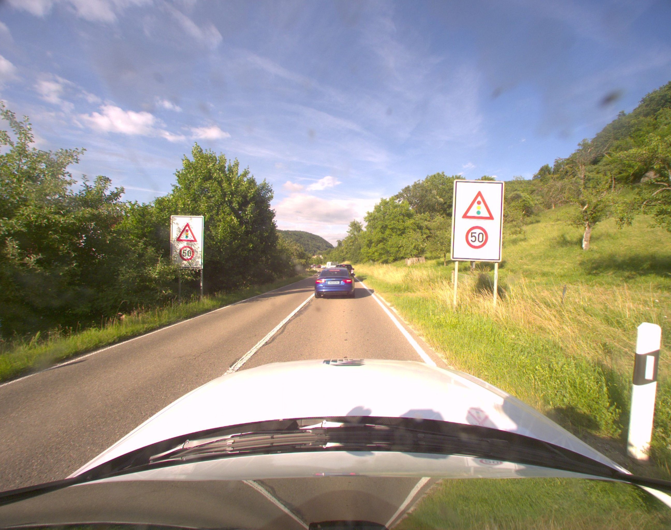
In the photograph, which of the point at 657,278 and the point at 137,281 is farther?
the point at 657,278

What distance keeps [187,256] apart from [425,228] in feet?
161

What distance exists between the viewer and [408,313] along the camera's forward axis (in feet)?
23.9

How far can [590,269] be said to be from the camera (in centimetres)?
1300

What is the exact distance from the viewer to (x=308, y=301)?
10.3m

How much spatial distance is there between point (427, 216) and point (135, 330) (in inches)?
2113

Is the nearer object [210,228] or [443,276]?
[210,228]

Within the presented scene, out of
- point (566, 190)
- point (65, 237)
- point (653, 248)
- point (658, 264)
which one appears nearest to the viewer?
point (65, 237)

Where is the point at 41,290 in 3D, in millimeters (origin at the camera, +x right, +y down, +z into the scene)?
(-7335, 653, 6169)

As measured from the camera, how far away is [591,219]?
57.1 ft

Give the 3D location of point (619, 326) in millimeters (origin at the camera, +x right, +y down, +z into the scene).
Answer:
(5468, 1227, 4909)

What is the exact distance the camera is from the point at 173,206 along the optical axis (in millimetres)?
12287

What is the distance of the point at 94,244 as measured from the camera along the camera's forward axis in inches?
315

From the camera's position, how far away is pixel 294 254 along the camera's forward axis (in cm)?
4128

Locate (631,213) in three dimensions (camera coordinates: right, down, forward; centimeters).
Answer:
(996, -168, 860)

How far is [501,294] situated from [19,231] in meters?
13.6

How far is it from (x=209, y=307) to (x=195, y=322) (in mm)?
2178

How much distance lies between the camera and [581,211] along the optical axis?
18282 millimetres

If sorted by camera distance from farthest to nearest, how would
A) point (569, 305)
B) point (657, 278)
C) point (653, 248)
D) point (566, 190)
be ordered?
1. point (566, 190)
2. point (653, 248)
3. point (657, 278)
4. point (569, 305)

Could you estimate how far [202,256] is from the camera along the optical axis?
966cm

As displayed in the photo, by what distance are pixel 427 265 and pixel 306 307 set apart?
77.7 ft

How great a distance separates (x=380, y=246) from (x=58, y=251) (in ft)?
120
